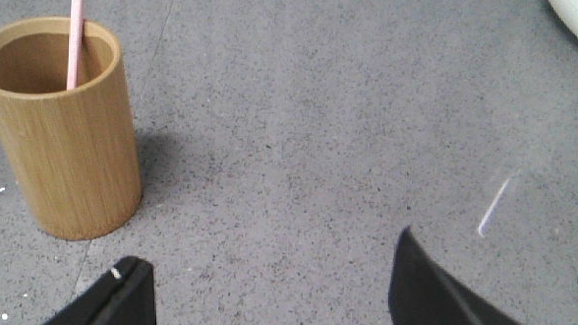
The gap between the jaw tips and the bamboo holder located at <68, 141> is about 0.201 metres.
